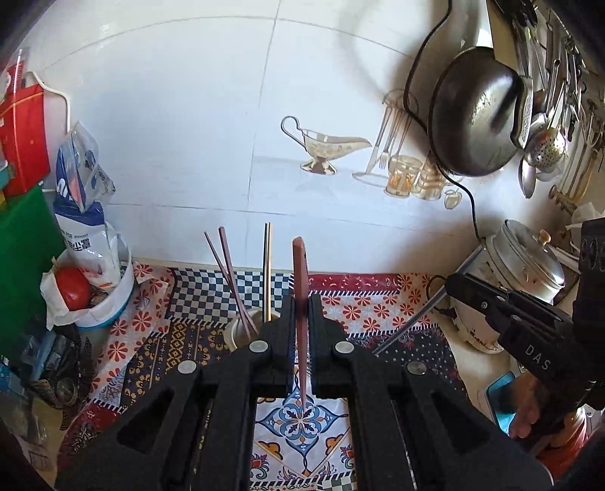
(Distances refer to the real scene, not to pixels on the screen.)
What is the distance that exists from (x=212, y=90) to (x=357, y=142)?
0.213m

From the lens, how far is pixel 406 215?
403mm

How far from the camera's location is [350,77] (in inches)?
9.61

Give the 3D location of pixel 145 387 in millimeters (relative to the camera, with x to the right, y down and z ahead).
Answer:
(-248, 226, 248)

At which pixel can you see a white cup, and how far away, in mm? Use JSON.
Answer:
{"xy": [241, 332], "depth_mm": 298}

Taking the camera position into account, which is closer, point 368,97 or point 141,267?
point 368,97

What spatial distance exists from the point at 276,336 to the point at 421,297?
1.772ft

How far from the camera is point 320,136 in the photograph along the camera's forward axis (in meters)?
0.297

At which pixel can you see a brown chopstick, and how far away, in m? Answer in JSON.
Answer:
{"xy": [300, 272], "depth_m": 0.113}

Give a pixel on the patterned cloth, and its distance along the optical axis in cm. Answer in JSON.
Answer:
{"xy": [363, 302], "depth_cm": 48.4}

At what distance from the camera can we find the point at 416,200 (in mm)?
382

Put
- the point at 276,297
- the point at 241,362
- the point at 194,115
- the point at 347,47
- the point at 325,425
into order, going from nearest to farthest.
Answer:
the point at 241,362 → the point at 347,47 → the point at 194,115 → the point at 325,425 → the point at 276,297

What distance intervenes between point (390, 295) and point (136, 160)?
570 millimetres

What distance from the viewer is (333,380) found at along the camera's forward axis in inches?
2.56

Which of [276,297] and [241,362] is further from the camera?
[276,297]

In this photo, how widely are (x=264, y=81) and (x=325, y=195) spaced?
0.646 feet

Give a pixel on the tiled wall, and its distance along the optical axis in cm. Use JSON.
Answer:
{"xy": [181, 125], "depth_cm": 25.6}

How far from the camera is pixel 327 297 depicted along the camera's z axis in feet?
1.565

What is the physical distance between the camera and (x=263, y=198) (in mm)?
352

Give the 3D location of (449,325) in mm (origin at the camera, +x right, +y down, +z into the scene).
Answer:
(358, 202, 464)

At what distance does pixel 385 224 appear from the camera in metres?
0.412
